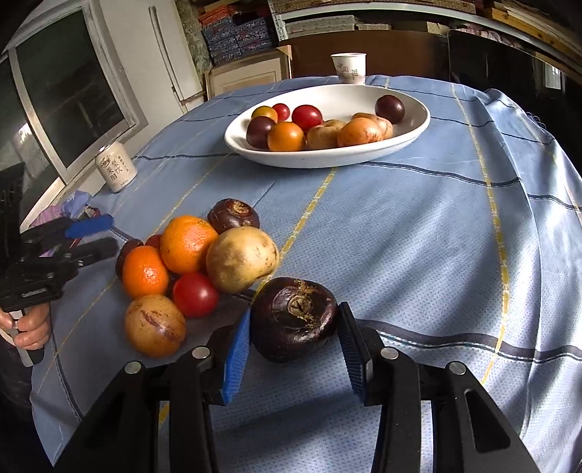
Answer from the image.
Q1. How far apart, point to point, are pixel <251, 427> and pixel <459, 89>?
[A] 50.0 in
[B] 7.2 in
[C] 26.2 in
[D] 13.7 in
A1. [C] 26.2 in

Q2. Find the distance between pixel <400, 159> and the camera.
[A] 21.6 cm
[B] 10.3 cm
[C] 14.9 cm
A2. [A] 21.6 cm

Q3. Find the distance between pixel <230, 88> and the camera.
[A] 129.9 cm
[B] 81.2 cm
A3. [A] 129.9 cm

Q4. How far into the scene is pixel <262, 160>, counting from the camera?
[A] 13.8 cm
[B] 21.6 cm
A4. [B] 21.6 cm

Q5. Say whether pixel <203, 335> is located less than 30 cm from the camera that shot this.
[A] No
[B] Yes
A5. [B] Yes

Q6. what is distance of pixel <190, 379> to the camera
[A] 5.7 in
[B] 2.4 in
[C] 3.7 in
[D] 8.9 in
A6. [B] 2.4 in

